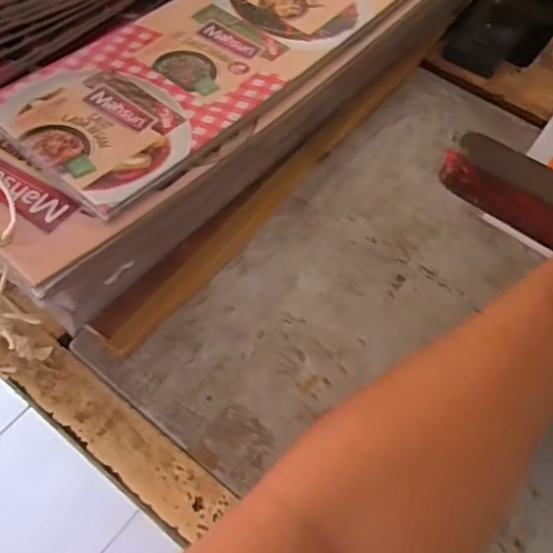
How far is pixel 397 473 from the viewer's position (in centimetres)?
29.2

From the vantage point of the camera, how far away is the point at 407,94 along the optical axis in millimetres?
537

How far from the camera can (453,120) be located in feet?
1.746

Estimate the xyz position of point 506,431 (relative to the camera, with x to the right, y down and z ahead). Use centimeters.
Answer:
(11.4, 7.5, 32.6)

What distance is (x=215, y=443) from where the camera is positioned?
14.23 inches

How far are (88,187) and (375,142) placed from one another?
0.258 m

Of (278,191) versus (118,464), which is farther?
(278,191)

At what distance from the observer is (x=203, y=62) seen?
41.4cm

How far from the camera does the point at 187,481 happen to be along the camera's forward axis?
35.6 centimetres

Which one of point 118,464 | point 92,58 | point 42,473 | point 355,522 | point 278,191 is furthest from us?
point 42,473

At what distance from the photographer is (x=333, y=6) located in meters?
0.462

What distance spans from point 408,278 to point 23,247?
25.9cm

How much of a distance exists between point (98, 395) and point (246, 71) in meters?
0.234

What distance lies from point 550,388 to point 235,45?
29.7cm

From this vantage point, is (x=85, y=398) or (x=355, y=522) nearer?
(x=355, y=522)

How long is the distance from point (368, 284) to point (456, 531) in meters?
0.173

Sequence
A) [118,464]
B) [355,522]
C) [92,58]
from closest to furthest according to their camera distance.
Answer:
[355,522], [118,464], [92,58]

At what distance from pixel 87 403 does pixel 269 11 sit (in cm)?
31.1

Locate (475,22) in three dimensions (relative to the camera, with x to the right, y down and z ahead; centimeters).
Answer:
(19.1, -24.6, 57.9)

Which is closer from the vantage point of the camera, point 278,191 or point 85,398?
point 85,398

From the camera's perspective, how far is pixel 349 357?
405 mm

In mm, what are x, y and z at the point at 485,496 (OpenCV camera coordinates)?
(99, 103, 314)

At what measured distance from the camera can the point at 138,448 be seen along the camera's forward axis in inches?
14.34
